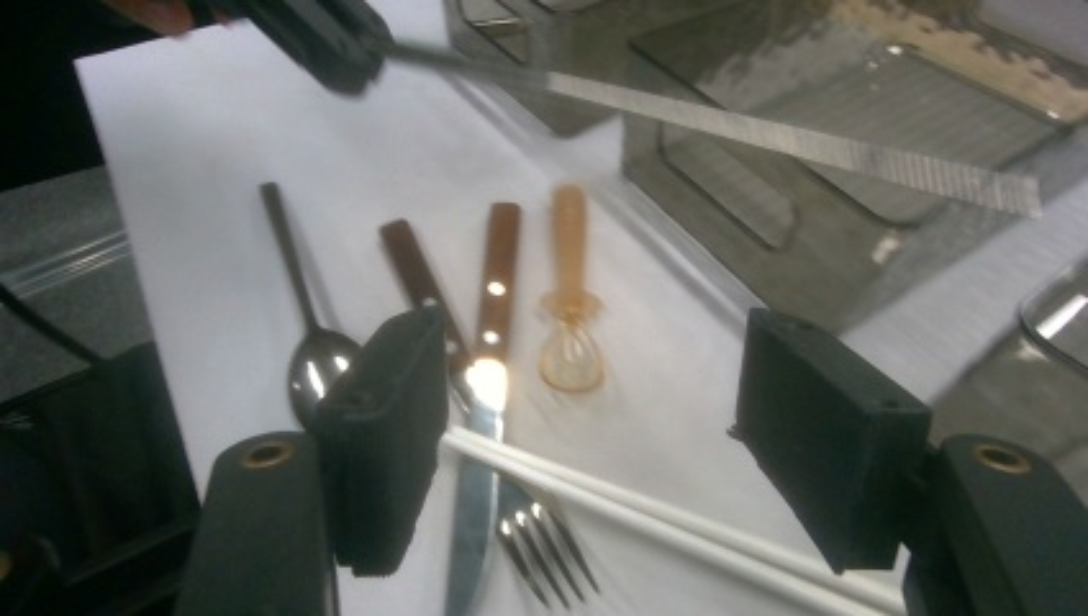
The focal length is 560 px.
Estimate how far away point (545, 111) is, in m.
0.340
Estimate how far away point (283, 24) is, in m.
0.183
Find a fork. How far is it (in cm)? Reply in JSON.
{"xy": [535, 532], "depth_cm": 20.1}
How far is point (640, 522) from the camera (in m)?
0.204
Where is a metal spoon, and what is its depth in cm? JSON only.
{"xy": [327, 350], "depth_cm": 23.6}
